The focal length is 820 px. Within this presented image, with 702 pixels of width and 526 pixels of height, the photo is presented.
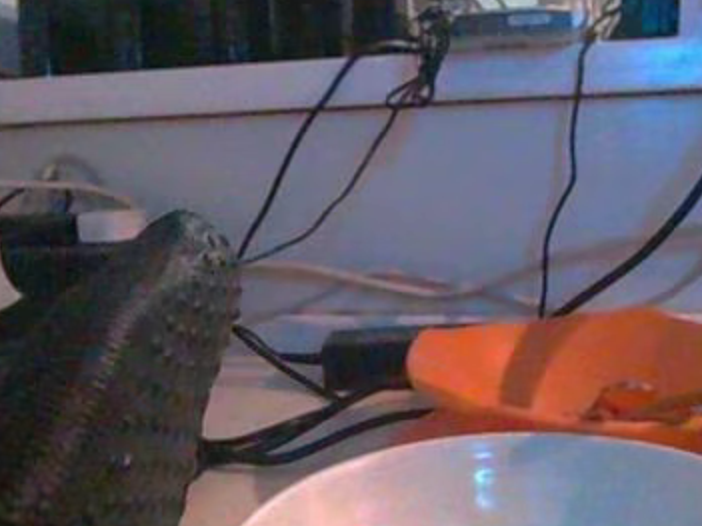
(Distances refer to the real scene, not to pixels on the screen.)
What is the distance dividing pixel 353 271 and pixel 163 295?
541mm

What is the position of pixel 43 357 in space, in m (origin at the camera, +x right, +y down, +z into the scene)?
(-0.026, 0.008, 0.072)

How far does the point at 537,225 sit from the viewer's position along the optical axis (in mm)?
575

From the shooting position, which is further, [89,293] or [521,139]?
[521,139]

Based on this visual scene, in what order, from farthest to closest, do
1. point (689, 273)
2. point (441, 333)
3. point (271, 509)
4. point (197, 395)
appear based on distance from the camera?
point (689, 273)
point (441, 333)
point (271, 509)
point (197, 395)

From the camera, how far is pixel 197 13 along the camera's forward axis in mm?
729

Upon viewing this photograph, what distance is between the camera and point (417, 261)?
60.6 cm

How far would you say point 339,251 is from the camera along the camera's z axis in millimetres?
623

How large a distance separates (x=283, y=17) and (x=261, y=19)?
2.2 cm

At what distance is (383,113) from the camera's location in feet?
1.962

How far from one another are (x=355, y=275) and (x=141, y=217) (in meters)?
0.164

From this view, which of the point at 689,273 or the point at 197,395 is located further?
the point at 689,273

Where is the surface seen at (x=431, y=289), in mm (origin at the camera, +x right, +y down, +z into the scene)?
(60, 19, 602)

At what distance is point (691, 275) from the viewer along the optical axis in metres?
0.562

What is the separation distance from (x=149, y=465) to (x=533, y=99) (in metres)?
0.527

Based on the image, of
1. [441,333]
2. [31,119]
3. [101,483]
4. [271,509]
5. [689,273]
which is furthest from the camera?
[31,119]

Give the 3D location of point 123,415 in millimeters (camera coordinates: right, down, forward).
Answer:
(-19, 13, 71)

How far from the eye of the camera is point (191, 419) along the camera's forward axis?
0.087 m

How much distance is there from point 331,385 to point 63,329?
0.503m

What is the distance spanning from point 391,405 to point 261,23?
1.210 feet

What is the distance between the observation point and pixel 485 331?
1.579 ft

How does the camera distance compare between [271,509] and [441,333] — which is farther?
[441,333]

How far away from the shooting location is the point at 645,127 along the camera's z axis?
54.6 centimetres
